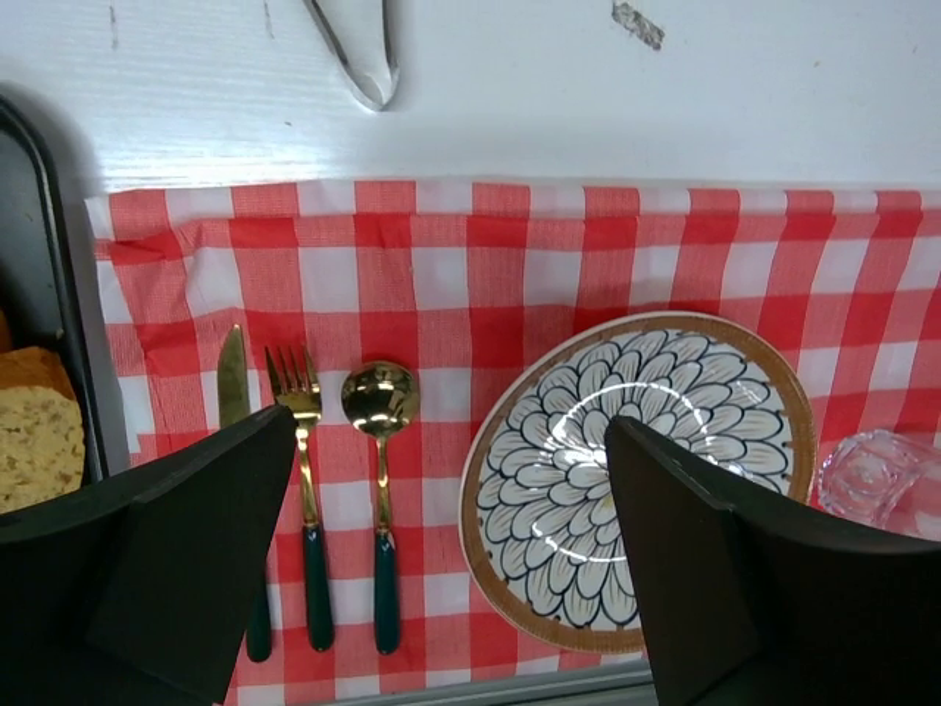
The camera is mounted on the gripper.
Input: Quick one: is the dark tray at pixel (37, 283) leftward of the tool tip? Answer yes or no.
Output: Yes
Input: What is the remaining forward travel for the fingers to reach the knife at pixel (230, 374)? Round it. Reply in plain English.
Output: For the fingertips to be even with the knife at pixel (230, 374), the arm must advance 9 centimeters.
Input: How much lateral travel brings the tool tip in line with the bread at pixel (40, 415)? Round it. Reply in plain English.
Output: The lateral shift required before the jaws line up with the bread at pixel (40, 415) is 18 centimeters to the left.
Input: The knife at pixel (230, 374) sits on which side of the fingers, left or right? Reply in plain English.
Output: In the photo, the knife at pixel (230, 374) is found to the left of the gripper.
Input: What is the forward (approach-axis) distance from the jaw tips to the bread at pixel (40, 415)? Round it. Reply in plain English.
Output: The approach-axis offset between the TCP and the bread at pixel (40, 415) is 5 centimeters.
